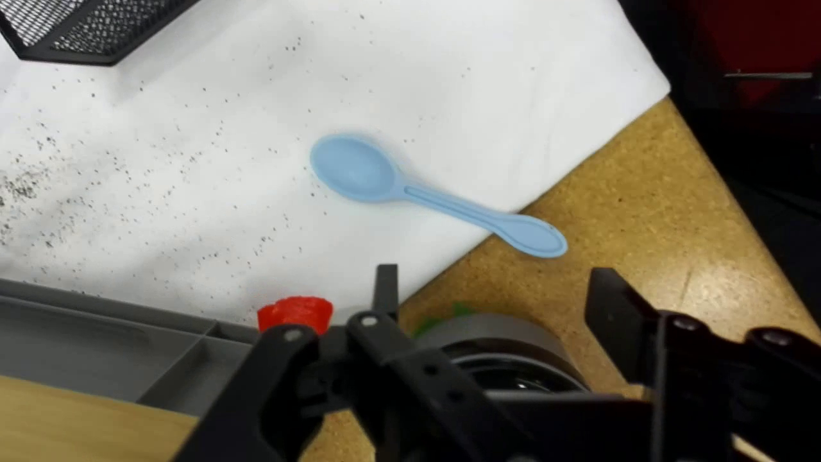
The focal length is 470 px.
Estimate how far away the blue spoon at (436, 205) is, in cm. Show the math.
Real size ≈ 14.2 cm
Edges: (312, 147), (549, 258)
Size in pixels = sqrt((549 - 312)^2 + (258 - 147)^2) = 262 px
Distance from the camera = focal length * real size / size in pixels = 470 * 14.2 / 262 = 25.5 cm
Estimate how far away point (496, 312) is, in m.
0.281
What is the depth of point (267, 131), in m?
0.263
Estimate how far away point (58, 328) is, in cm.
28.3
